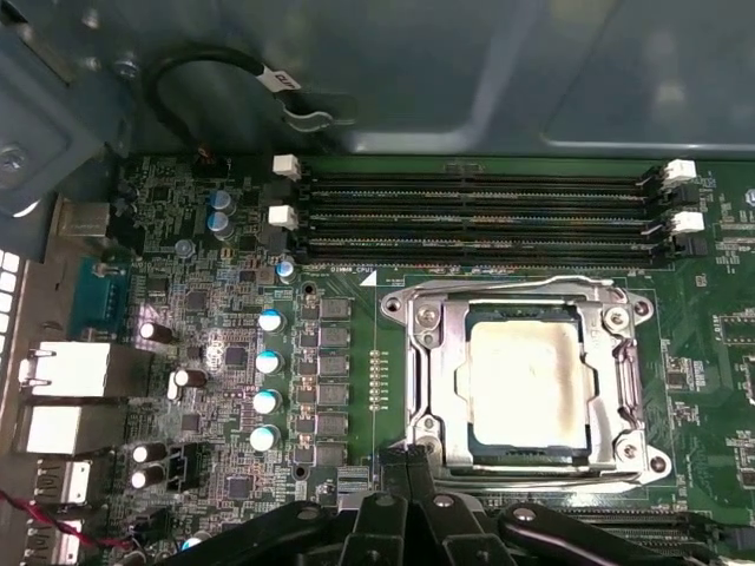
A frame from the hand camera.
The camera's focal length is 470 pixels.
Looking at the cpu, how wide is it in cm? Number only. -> 4.9
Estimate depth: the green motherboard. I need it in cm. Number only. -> 17.1
